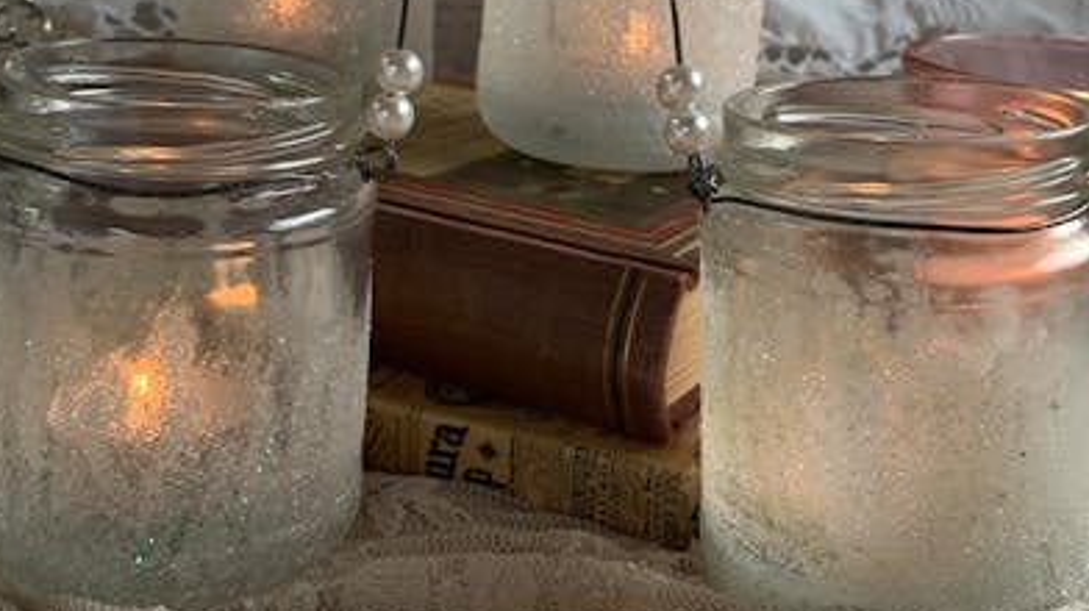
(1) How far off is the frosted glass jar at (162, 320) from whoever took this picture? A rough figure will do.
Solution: 53 cm
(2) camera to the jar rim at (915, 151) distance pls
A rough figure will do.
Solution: 54 cm
